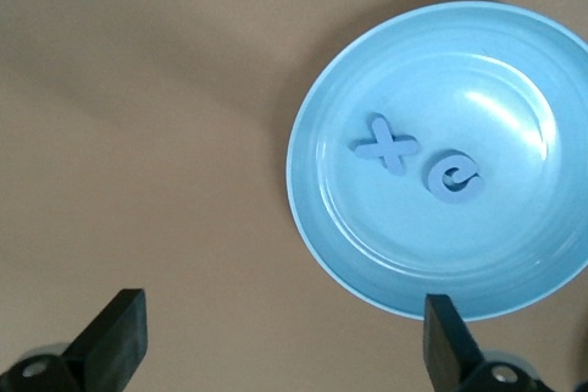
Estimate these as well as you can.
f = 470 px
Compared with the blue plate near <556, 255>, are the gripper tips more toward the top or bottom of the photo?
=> Bottom.
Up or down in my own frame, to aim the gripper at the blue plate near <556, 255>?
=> Down.
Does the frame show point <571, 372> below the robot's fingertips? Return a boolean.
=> True.
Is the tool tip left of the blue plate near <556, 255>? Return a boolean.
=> True
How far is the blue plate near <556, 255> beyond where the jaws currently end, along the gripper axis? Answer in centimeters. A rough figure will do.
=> 13 cm.
